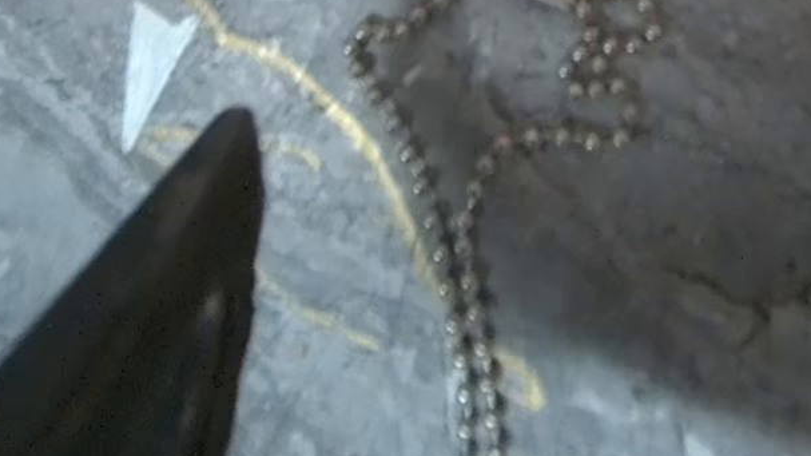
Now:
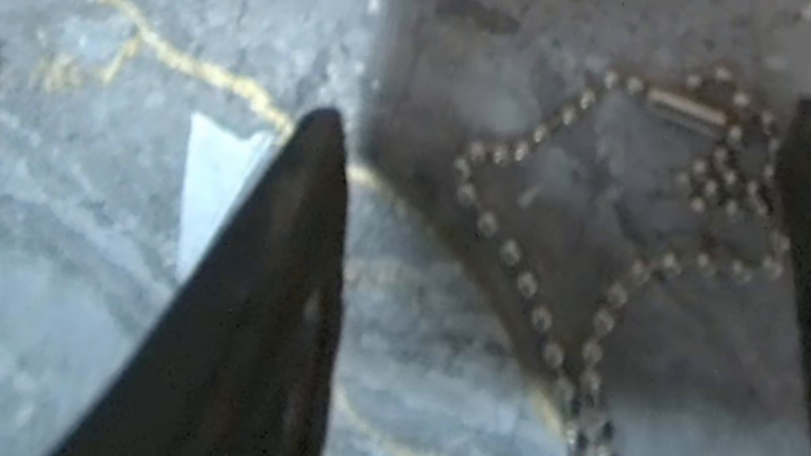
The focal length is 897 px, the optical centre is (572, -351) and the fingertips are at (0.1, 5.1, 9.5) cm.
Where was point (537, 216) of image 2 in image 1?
[419, 94]
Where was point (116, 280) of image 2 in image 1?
[74, 149]
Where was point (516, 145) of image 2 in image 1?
[398, 26]
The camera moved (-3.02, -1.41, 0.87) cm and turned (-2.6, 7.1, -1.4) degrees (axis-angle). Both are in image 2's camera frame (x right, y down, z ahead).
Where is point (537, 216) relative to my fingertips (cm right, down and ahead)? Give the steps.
In image 1: (419, 94)
Lens distortion: small
With the camera's turn undone = (419, 94) rotated by (2.6, -7.1, 1.4) degrees = (296, 51)
Parallax in x = 296 - 537 = -241 px
Pixels from centre = 296 - 572 = -276 px
Depth = (focal length * move right - pixels from centre * move ahead) / parallax = (897 * (-3.02) - (-276) * 0.87) / (-241) = (-2708.94 - (-240.12)) / (-241) = -2468.82 / (-241) = 10.2 cm
Right of the camera: about -0.4 cm
Down from the camera: about 6.0 cm
Offset = (right, down, depth) - fingertips = (-0.4, 6.0, 10.2) - (0.1, 5.1, 9.5) = (-0.5, 0.9, 0.7) cm
Between the fingers? maybe
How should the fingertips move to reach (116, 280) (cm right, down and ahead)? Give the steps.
In image 1: (74, 149)
Lens distortion: small
With the camera's turn undone = (74, 149) rotated by (2.6, -7.1, 1.4) degrees = (-81, 121)
Parallax in x = -81 - 116 = -197 px
Pixels from centre = -81 - 572 = -653 px
Depth = (focal length * move right - pixels from centre * move ahead) / parallax = (897 * (-3.02) - (-653) * 0.87) / (-197) = (-2708.94 - (-568.11)) / (-197) = -2140.83 / (-197) = 10.9 cm
Right of the camera: about -5.5 cm
Down from the camera: about 7.2 cm
Offset = (right, down, depth) - fingertips = (-5.5, 7.2, 10.9) - (0.1, 5.1, 9.5) = (-5.6, 2.1, 1.4) cm
Between the fingers? no
